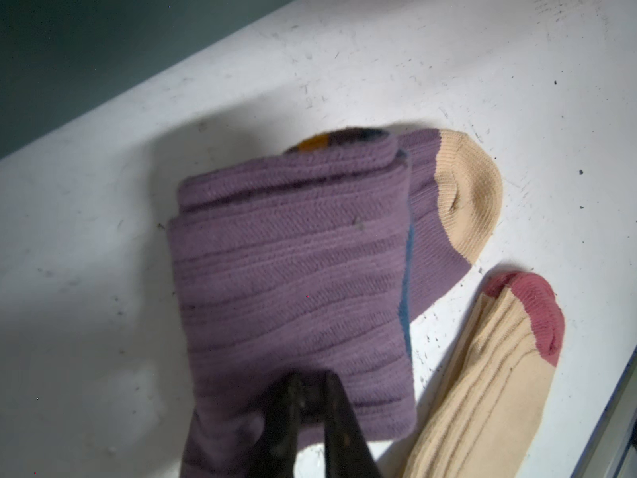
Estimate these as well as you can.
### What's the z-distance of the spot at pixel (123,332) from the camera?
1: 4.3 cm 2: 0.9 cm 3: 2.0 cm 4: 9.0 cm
4

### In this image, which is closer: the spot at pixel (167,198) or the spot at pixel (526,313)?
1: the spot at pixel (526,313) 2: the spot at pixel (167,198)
2

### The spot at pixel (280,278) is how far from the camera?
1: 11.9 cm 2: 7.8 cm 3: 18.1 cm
2

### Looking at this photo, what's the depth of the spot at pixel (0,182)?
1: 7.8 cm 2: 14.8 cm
1

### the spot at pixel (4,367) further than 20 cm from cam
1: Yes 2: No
2

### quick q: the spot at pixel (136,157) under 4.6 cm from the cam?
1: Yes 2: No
2

